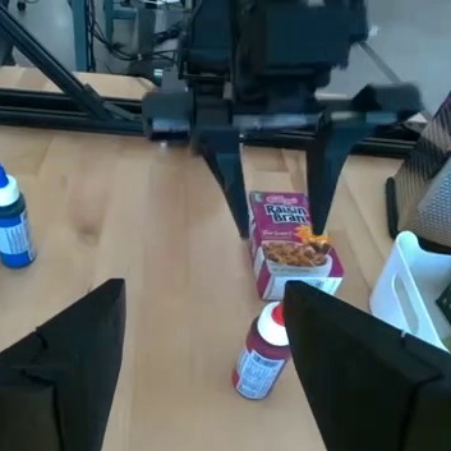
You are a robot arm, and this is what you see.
> Is the separation between the bottle at pixel column 7, row 210 and the tool tip below 20 cm? Yes or no?
No.
